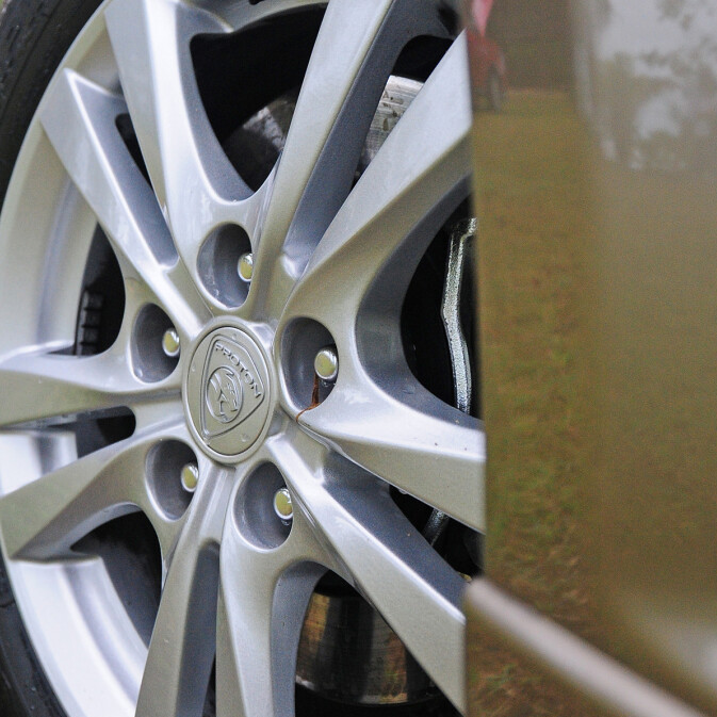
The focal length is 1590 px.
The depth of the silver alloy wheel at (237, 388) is 719 mm.
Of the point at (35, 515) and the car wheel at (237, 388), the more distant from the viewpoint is the point at (35, 515).
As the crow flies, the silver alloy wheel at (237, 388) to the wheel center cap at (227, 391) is 7 mm.
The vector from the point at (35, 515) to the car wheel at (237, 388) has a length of 168 mm.
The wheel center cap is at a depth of 725 mm.
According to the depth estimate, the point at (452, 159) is 629 mm from the camera.
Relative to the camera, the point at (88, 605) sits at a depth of 848 mm.
